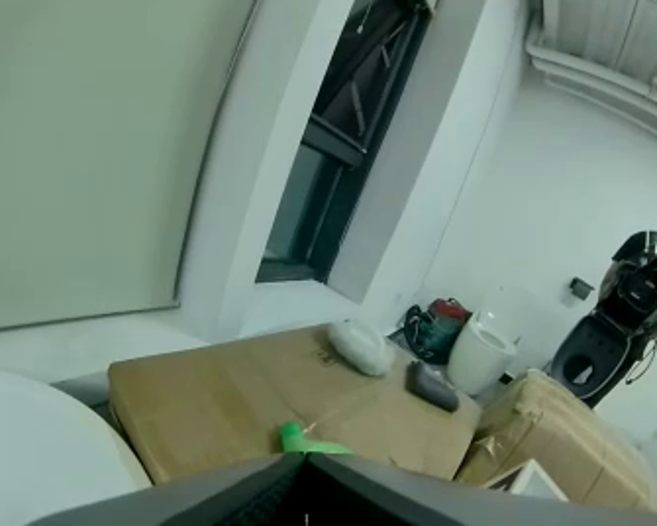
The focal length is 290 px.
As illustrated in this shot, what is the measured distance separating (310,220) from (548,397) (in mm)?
1263

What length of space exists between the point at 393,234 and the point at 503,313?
1.382 m

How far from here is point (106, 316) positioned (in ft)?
2.079

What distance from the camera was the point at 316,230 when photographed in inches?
60.43

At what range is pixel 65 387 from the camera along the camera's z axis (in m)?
0.421

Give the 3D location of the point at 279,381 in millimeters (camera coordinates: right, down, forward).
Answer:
(-92, 223, 522)

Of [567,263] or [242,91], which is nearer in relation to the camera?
[242,91]

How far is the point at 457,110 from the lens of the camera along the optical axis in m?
1.304

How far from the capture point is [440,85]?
120.1cm

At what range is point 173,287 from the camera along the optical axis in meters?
0.763

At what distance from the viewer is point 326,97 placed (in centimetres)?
137.2

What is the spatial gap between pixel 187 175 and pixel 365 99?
3.348 ft

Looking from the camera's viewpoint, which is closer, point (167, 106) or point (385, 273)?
point (167, 106)

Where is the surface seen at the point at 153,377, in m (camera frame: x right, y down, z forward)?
(-0.274, 0.173, 0.394)

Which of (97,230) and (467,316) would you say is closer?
(97,230)

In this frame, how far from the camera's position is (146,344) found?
614 millimetres

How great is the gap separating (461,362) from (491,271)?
0.888 m
